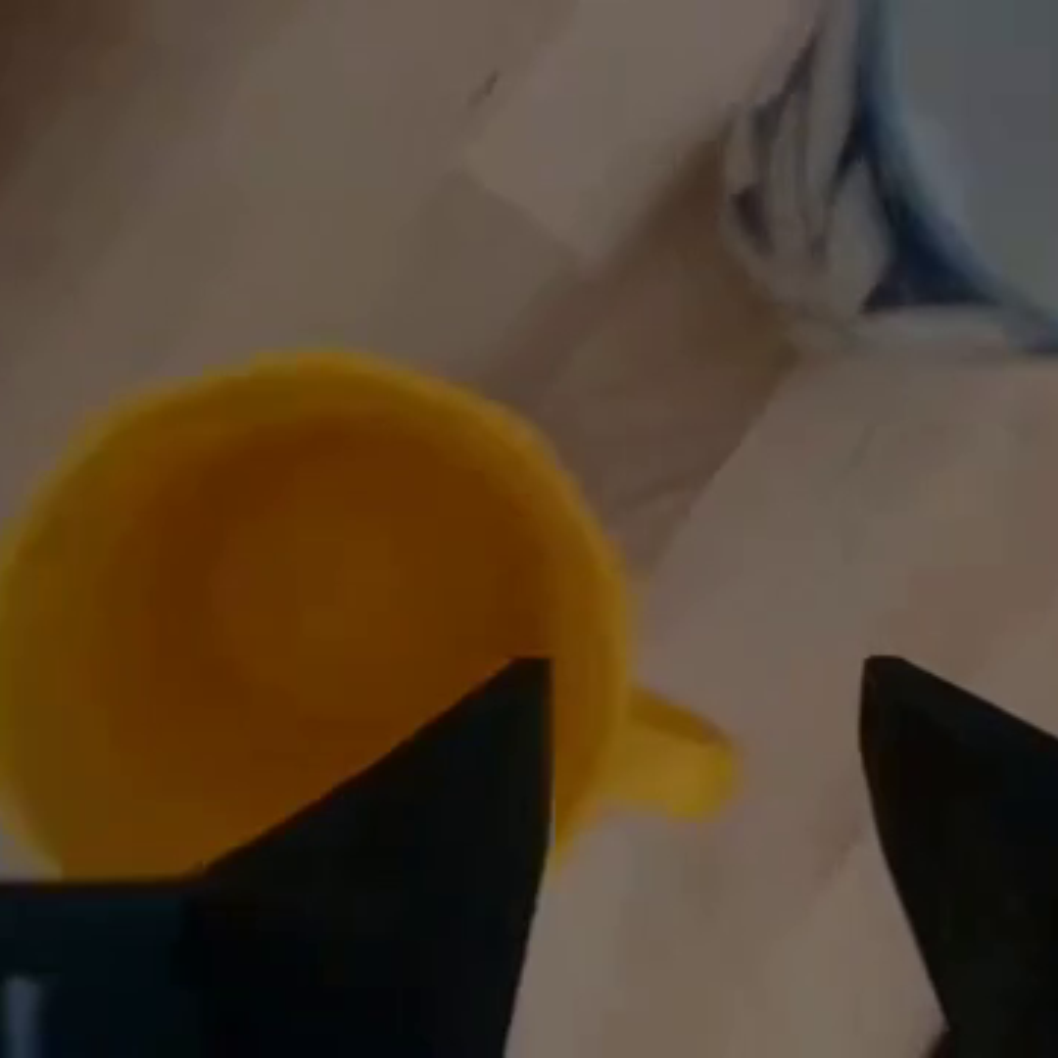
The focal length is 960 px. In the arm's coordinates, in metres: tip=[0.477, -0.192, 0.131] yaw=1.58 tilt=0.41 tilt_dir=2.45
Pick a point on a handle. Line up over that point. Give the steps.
Handle: at (671, 756)
Spot straight below the gripper: (644, 660)
Error right in the image ≈ 0.009 m
Error up in the image ≈ -0.019 m
Image right, in the arm's axes = (cos(yaw), sin(yaw)) = (cos(1.58), sin(1.58)) = (-0.009, 1.000)
Image up, in the arm's axes = (-sin(yaw), cos(yaw)) = (-1.000, -0.009)
Move = error right × image right + error up × image up = 0.009 × (-0.009, 1.000) + (-0.019) × (-1.000, -0.009) = (0.019, 0.009) m
New position = tip + move = (0.477, -0.192) + (0.019, 0.009) = (0.496, -0.183) m
Distance to move = √(0.019² + 0.009²) = 0.021 m
Lined up already (within 0.02 m)? 0.021 ≥ 0.02, so no
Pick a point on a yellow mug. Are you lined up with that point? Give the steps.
Yellow mug: at (289, 601)
Spot straight below the gripper: (644, 660)
Error right in the image ≈ -0.056 m
Error up in the image ≈ 0.002 m
Image right, in the arm's axes = (cos(yaw), sin(yaw)) = (cos(1.58), sin(1.58)) = (-0.009, 1.000)
Image up, in the arm's axes = (-sin(yaw), cos(yaw)) = (-1.000, -0.009)
Move = error right × image right + error up × image up = -0.056 × (-0.009, 1.000) + 0.002 × (-1.000, -0.009) = (-0.001, -0.056) m
New position = tip + move = (0.477, -0.192) + (-0.001, -0.056) = (0.476, -0.248) m
Distance to move = √((-0.001)² + (-0.056)²) = 0.056 m
Lined up (within 0.02 m)? 0.056 ≥ 0.02, so no
